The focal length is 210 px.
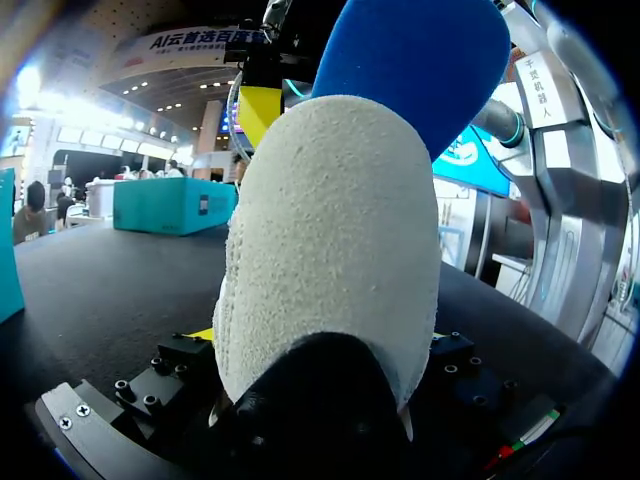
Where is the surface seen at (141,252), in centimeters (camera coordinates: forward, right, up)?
(27.1, -30.5, -1.3)

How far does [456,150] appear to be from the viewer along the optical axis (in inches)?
51.98

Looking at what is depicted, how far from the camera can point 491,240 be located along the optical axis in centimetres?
145.5

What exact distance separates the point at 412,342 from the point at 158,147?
23.590 ft

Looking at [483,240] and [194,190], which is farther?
[483,240]

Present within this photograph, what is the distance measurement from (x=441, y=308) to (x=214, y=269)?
29.8 cm

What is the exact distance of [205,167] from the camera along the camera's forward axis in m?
5.214

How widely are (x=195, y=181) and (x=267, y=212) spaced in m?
0.512

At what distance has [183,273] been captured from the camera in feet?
0.762

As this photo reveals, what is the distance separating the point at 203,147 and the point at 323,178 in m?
6.977

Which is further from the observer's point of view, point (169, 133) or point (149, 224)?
point (169, 133)

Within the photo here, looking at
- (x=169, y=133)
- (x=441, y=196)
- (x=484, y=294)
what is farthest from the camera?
(x=169, y=133)

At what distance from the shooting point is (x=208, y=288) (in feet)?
0.683

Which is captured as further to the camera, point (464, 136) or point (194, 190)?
point (464, 136)

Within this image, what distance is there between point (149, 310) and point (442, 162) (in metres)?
1.800

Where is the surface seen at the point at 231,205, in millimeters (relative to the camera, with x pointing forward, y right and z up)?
(734, -323, 147)

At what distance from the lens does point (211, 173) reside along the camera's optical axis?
515.6cm

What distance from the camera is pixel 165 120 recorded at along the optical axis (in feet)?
15.269

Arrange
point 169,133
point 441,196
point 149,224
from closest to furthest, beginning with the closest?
point 149,224, point 441,196, point 169,133

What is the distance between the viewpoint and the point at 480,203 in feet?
5.016

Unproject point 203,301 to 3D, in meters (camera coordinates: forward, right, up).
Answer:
(0.180, -0.112, -0.055)

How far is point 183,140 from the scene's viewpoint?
5135 millimetres

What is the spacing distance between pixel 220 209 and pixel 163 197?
0.787 feet
